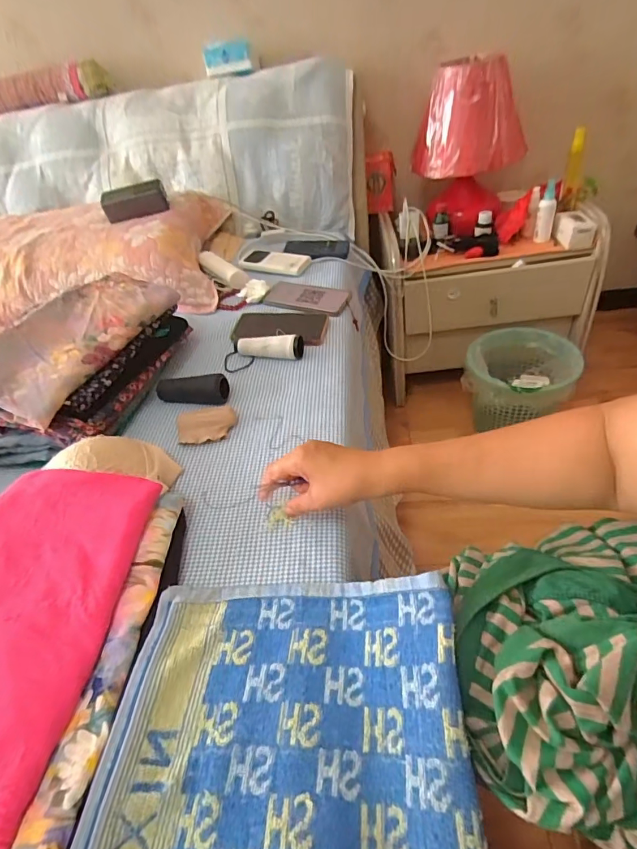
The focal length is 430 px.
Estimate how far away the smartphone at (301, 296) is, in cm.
83.4
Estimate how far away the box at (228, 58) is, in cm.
105.9
